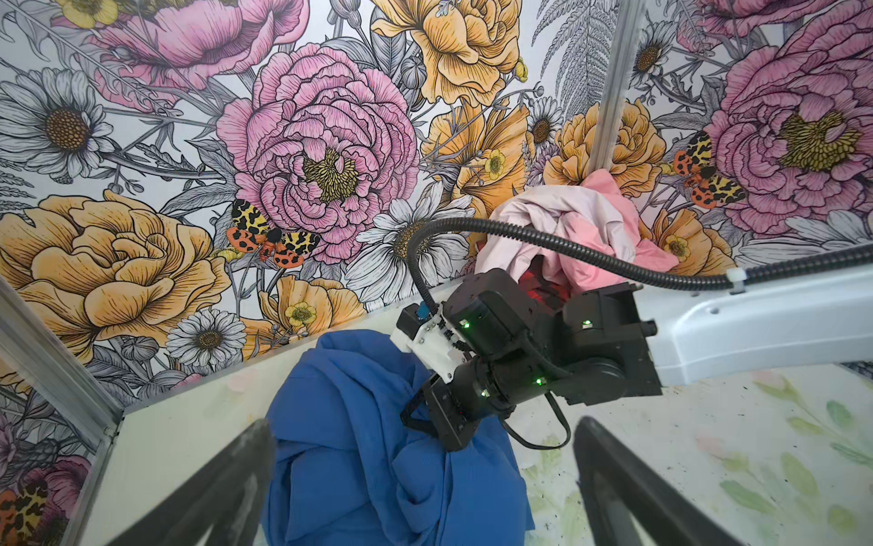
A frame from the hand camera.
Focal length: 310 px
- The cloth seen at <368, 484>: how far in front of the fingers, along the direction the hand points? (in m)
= 0.141
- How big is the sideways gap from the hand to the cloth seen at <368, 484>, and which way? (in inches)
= 2.4 left
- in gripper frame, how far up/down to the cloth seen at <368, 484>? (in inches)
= 10.6 down
